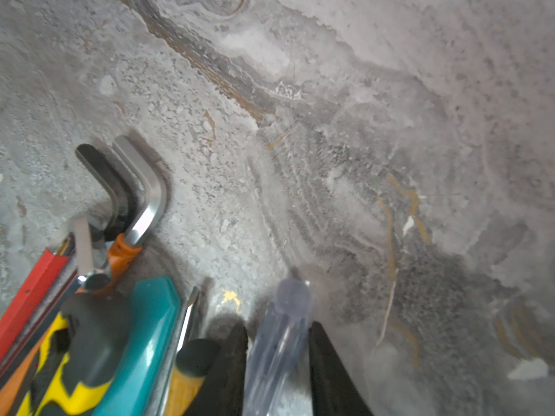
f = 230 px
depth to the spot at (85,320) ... 84 mm.
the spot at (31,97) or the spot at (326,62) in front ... The spot at (326,62).
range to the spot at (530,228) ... 86 mm.
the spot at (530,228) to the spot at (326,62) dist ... 98 mm.
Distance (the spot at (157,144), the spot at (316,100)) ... 79 mm.
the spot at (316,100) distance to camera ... 101 mm.
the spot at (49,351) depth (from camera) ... 94 mm.
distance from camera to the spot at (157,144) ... 115 mm.
